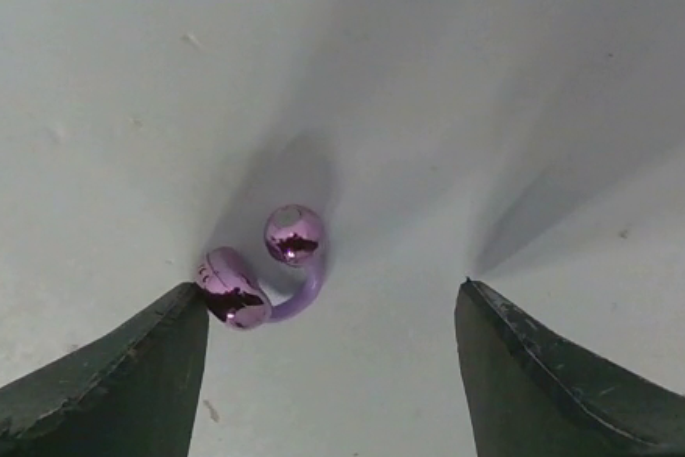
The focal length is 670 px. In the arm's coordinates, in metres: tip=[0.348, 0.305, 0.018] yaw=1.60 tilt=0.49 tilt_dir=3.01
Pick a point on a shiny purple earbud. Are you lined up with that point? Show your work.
Shiny purple earbud: at (234, 289)
Where the gripper would land: (329, 285)
Error right in the picture ≈ -0.021 m
Error up in the picture ≈ 0.004 m
Picture right, in the arm's axes = (cos(yaw), sin(yaw)) = (cos(1.60), sin(1.60)) = (-0.029, 1.000)
Picture up, in the arm's axes = (-sin(yaw), cos(yaw)) = (-1.000, -0.029)
Move = error right × picture right + error up × picture up = -0.021 × (-0.029, 1.000) + 0.004 × (-1.000, -0.029) = (-0.003, -0.021) m
Goal = tip + move = (0.348, 0.305) + (-0.003, -0.021) = (0.345, 0.284) m
Length of the move = √((-0.003)² + (-0.021)²) = 0.021 m
Lined up (within 0.02 m)? 0.021 ≥ 0.02, so no
